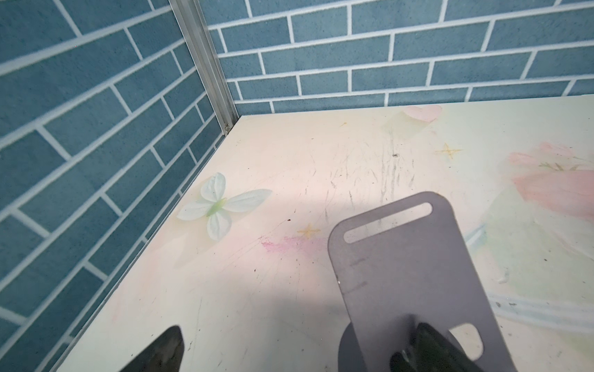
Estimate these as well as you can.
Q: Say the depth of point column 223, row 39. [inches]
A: 17
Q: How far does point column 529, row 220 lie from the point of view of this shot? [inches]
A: 8
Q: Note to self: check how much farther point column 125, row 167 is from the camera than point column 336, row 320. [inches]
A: 5
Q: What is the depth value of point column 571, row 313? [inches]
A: 6
